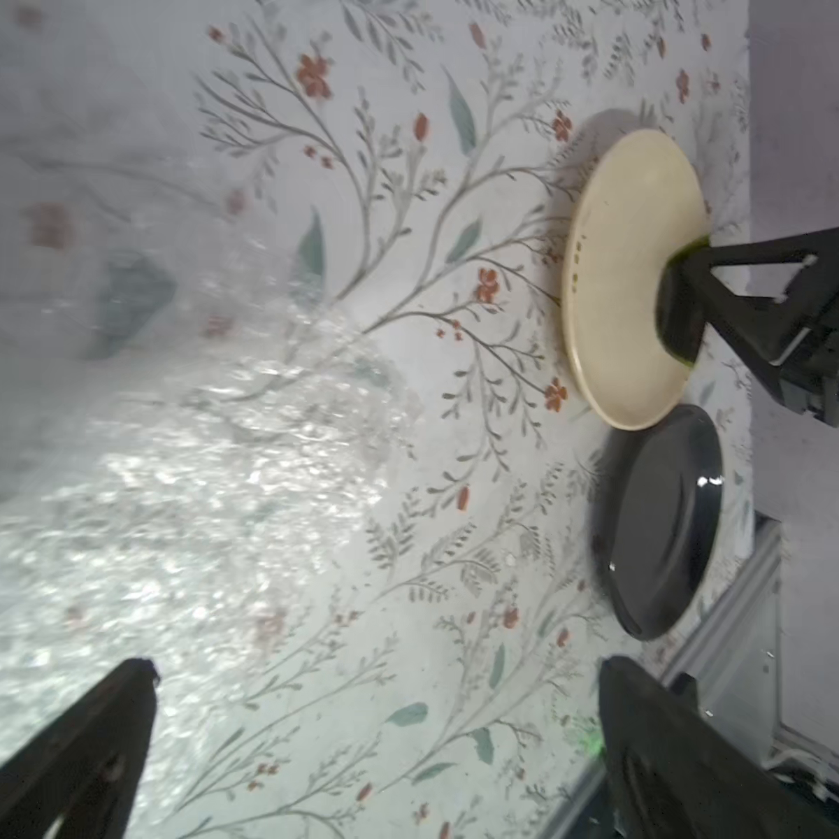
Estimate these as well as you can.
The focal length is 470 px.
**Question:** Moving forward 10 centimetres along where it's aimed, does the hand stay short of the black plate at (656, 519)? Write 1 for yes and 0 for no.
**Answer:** 1

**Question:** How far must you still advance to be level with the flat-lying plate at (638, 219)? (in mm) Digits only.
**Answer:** 239

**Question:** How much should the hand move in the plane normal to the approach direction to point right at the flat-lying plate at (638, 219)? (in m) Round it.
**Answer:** 0.15 to the right, 0.06 up

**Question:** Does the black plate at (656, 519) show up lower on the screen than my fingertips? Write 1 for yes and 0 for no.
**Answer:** 0

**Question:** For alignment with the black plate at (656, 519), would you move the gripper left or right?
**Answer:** right

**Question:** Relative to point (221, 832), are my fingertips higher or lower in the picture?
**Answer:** higher

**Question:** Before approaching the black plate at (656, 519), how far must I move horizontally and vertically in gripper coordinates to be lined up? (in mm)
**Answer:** 187 to the right, 125 down

